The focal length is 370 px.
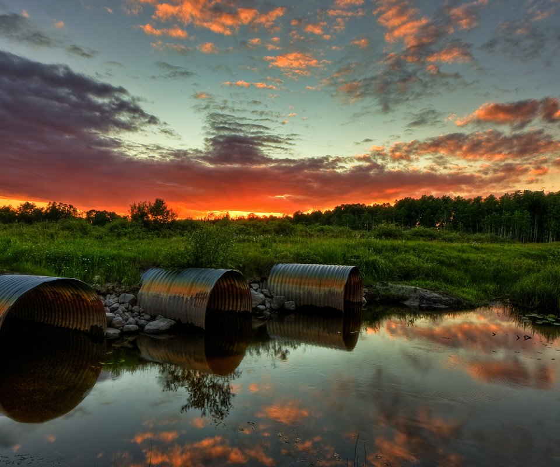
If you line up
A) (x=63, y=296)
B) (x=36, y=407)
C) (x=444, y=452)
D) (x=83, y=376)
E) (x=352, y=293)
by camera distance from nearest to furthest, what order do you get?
(x=444, y=452)
(x=36, y=407)
(x=83, y=376)
(x=63, y=296)
(x=352, y=293)

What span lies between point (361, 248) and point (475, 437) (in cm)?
1791

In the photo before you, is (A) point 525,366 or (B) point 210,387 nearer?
(B) point 210,387

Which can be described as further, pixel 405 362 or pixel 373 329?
pixel 373 329

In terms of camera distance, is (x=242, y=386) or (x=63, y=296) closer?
(x=242, y=386)

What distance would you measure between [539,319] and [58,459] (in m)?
17.1

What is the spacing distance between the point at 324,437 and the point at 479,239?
169 feet

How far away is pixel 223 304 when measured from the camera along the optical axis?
46.3ft

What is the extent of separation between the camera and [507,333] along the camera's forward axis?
42.0 ft

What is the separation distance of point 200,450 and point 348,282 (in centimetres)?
1252

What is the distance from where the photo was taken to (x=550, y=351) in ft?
35.8

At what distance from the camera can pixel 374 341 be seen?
37.7ft

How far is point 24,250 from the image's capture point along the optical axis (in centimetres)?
1532

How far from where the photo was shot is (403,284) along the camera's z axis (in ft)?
63.7

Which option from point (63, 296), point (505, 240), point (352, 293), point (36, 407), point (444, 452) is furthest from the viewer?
point (505, 240)

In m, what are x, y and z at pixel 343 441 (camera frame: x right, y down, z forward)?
(0.99, 3.23, 5.73)

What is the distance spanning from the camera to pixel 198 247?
13.5 metres

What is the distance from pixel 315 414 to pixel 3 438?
4967 mm

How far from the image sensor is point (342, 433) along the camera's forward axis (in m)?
5.95

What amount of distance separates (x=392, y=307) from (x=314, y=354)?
822cm

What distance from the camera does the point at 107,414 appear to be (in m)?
6.48

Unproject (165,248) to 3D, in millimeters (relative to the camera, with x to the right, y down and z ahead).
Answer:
(-5458, 740, 17609)

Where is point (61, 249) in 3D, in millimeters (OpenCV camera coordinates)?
(-9555, 702, 16094)
